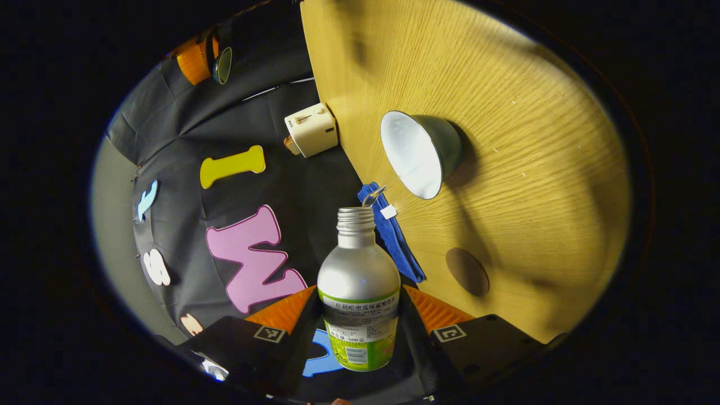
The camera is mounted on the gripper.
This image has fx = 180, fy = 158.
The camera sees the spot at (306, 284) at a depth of 483 millimetres.
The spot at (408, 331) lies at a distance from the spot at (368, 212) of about 87 millimetres.
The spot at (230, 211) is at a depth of 502 millimetres.
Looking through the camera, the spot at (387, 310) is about 94 millimetres away.
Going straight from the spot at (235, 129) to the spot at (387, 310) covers 821 millimetres.
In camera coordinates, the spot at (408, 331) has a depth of 75 millimetres.
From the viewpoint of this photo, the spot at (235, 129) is 545 millimetres away.
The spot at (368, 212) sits 112 millimetres from the camera.
